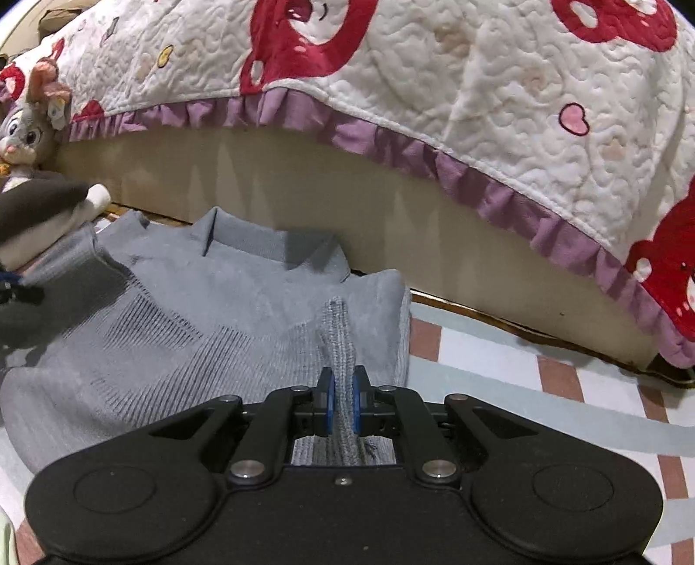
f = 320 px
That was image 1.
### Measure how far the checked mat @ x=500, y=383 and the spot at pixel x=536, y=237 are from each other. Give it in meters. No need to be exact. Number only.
0.16

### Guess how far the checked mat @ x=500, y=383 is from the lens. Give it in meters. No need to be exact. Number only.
0.32

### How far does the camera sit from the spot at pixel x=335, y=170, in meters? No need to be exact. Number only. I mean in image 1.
0.40

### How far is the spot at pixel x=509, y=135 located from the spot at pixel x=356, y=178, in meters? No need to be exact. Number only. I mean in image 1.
0.20

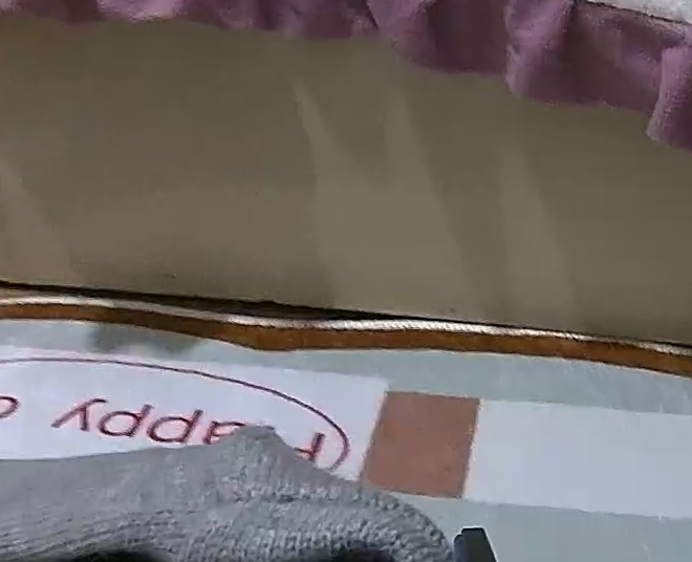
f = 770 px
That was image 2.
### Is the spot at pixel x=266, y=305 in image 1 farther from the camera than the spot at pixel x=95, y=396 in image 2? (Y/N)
N

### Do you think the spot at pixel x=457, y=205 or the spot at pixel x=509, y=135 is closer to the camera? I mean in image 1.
spot at pixel x=509, y=135

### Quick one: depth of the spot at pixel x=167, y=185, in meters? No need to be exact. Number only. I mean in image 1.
0.51

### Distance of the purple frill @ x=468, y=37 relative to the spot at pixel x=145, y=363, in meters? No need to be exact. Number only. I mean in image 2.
0.24

